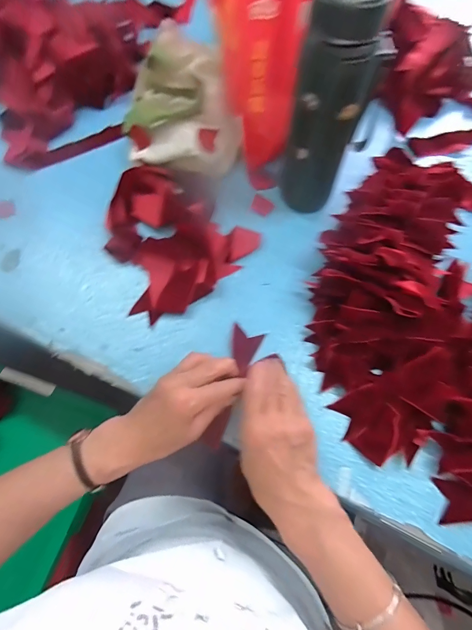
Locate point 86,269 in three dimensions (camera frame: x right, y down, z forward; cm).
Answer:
(-20.5, -6.2, 44.4)

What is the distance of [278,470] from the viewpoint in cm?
28.8

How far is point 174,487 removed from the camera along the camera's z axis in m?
0.459

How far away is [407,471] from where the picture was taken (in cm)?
33.4

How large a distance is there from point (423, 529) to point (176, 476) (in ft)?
1.007

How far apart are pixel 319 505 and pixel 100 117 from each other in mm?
699

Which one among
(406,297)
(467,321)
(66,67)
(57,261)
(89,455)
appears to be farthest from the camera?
(66,67)

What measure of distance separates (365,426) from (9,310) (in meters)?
0.446

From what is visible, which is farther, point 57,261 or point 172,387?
point 57,261

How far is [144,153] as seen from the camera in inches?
19.82

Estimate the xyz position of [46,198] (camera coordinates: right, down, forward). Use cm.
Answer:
(-29.7, -18.1, 50.4)

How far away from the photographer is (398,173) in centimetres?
47.2

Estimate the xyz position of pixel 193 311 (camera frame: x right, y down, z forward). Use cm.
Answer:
(-5.5, -0.4, 41.1)

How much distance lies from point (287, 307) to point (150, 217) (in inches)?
9.70

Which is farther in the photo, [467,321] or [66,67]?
[66,67]

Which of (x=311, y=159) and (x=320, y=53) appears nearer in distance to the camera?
(x=320, y=53)

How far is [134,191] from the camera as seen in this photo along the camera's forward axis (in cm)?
46.6

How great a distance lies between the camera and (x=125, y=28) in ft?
2.287

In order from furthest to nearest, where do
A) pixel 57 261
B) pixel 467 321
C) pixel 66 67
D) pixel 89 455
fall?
pixel 66 67 → pixel 57 261 → pixel 467 321 → pixel 89 455

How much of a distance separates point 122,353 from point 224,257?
7.15 inches

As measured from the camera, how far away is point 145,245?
445 mm

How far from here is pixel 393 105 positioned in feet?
1.841

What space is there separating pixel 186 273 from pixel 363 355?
0.769ft
